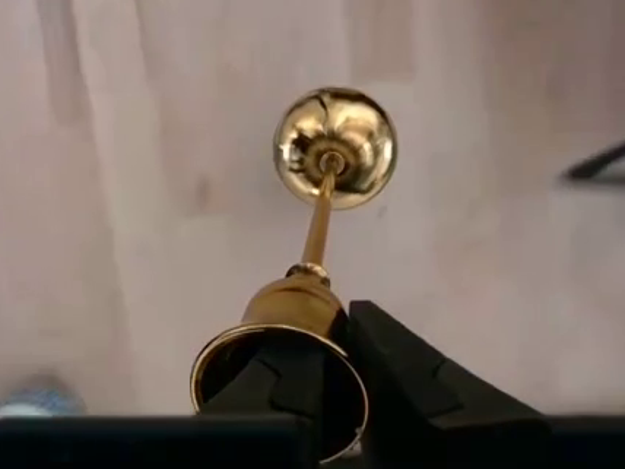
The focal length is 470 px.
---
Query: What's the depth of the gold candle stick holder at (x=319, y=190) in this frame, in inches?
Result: 6.2 inches.
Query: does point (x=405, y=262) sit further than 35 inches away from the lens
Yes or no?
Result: No.
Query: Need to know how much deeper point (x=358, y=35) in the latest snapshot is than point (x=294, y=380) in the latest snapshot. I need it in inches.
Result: 10.7 inches.
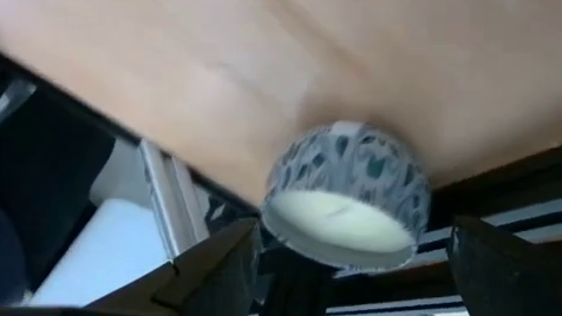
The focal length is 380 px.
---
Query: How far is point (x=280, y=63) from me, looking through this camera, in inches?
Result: 5.0 inches.
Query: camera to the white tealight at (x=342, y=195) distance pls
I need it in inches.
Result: 4.4 inches.
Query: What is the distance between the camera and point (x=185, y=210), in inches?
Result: 8.0 inches.
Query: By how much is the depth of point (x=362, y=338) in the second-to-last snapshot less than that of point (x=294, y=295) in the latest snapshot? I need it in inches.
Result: 4.7 inches.
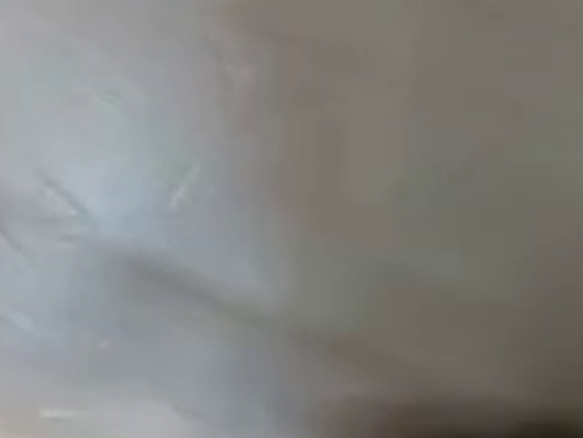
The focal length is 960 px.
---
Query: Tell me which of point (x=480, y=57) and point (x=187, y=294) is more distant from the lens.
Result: Point (x=187, y=294).
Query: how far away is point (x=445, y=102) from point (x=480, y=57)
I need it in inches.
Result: 0.2 inches.
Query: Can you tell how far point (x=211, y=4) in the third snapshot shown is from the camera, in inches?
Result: 2.6 inches.
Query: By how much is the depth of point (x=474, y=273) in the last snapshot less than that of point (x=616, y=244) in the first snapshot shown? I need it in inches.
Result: 11.5 inches.
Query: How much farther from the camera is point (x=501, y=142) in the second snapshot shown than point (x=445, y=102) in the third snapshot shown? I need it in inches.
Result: 1.9 inches.
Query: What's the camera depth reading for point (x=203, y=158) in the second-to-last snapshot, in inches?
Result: 7.8 inches.
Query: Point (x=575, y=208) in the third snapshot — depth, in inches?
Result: 2.9 inches.
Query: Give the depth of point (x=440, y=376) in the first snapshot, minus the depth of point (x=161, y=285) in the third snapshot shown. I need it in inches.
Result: -0.9 inches.
